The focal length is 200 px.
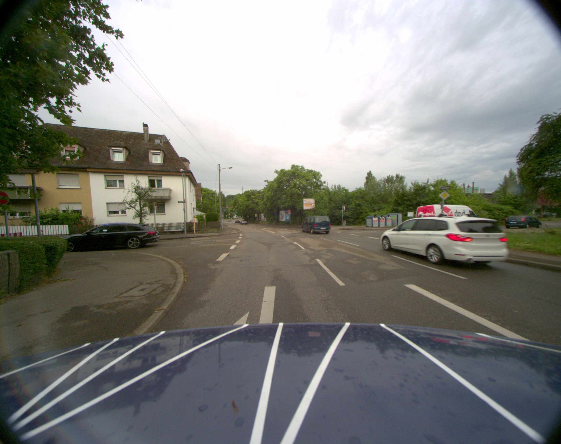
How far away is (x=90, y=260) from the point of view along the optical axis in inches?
320

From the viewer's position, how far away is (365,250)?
412 inches

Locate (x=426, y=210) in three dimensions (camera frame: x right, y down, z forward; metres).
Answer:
(13.09, -1.26, 17.79)

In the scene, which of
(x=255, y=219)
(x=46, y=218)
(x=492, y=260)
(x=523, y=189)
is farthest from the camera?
(x=255, y=219)

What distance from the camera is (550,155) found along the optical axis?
10.1 m

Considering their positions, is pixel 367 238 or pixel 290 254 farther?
pixel 367 238

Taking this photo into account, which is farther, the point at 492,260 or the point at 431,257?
the point at 431,257

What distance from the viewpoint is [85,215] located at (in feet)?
65.2

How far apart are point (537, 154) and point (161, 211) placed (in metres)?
29.6

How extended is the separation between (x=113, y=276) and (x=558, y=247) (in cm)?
1585

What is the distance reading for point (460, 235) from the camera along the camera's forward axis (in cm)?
579

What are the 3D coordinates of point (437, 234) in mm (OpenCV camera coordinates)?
(5250, 337, 6627)

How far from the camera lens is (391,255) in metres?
8.89

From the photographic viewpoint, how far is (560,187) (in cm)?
927

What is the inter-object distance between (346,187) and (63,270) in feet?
149

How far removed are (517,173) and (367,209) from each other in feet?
78.6

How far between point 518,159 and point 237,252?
53.5 feet

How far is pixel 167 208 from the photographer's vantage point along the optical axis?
22249mm

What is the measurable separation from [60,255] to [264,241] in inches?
428

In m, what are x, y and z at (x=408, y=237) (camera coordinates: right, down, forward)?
(5.09, 0.54, 7.93)

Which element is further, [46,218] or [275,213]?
[275,213]

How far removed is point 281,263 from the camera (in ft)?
24.8

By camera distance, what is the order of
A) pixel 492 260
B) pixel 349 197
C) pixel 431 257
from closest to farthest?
1. pixel 492 260
2. pixel 431 257
3. pixel 349 197
